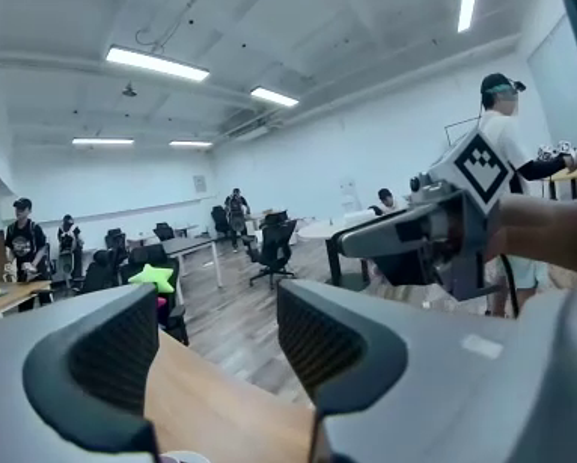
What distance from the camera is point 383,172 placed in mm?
4853

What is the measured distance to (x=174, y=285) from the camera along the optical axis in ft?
5.693

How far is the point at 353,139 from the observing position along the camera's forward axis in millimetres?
4985

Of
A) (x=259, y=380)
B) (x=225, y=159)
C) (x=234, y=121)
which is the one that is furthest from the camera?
(x=225, y=159)

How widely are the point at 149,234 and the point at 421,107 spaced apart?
7.207 meters

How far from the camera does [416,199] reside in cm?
26.6

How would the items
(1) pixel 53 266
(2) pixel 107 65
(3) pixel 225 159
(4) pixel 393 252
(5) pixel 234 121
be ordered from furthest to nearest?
1. (3) pixel 225 159
2. (5) pixel 234 121
3. (1) pixel 53 266
4. (2) pixel 107 65
5. (4) pixel 393 252

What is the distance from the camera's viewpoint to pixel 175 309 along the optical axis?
1.398 meters

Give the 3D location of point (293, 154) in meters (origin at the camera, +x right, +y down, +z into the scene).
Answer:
(0.171, -1.977, 5.780)

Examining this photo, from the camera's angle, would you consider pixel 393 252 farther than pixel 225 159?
No

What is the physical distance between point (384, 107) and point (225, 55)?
350.6 cm

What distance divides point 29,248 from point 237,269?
11.450 feet

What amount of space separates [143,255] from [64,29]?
115.35 inches

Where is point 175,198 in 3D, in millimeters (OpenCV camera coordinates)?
(-3180, -863, 5875)

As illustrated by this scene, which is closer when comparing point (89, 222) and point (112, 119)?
point (112, 119)

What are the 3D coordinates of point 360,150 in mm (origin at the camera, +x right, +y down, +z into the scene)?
(1680, -1742, 4973)

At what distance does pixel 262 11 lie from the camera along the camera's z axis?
226.8 cm

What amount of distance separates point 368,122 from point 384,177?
1.232 metres

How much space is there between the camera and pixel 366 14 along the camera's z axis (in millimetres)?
2805

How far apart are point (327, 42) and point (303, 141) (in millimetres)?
2452

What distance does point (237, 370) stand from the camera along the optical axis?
176.9 cm

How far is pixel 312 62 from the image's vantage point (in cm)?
406.4

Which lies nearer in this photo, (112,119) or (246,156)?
(112,119)
